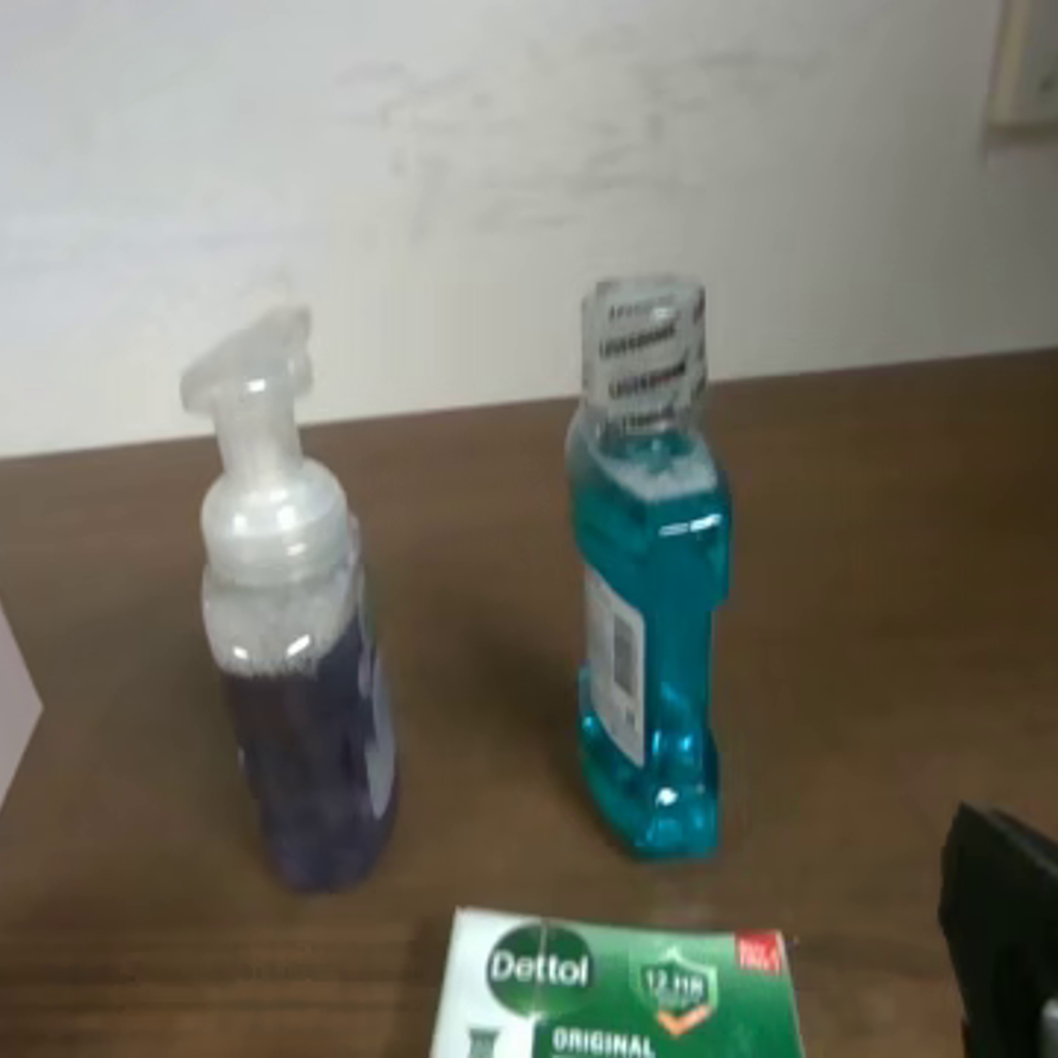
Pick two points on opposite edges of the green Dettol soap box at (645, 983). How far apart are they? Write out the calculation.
Actual size ≈ 8.5 cm
Endpoints: (445, 983), (789, 983)
Size in the image = 789 − 445 = 344 px
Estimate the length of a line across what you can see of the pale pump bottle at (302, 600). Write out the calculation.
Actual size ≈ 4.5 cm
Endpoints: (204, 619), (363, 589)
Size in the image = √((363 − 204)² + (619 − 589)²) = 162 px
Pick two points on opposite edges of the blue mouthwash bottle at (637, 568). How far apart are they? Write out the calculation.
Actual size ≈ 3.9 cm
Endpoints: (586, 571), (727, 563)
Size in the image = √((727 − 586)² + (571 − 563)²) = 141 px
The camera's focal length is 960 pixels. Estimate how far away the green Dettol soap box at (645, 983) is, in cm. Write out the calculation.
Distance from the camera = focal length × actual size ÷ size in the image = 960 × 8.5 ÷ 344 = 23.7 cm
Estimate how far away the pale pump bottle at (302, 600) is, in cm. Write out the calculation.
Distance from the camera = focal length × actual size ÷ size in the image = 960 × 4.5 ÷ 162 = 26.7 cm
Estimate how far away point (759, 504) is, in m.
0.480
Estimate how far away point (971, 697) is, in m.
0.347
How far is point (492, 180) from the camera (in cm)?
55.4
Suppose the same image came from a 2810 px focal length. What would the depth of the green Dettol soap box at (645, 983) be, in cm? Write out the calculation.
Distance from the camera = focal length × actual size ÷ size in the image = 2810 × 8.5 ÷ 344 = 69.4 cm
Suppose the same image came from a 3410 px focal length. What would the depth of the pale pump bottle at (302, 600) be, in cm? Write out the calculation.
Distance from the camera = focal length × actual size ÷ size in the image = 3410 × 4.5 ÷ 162 = 94.7 cm
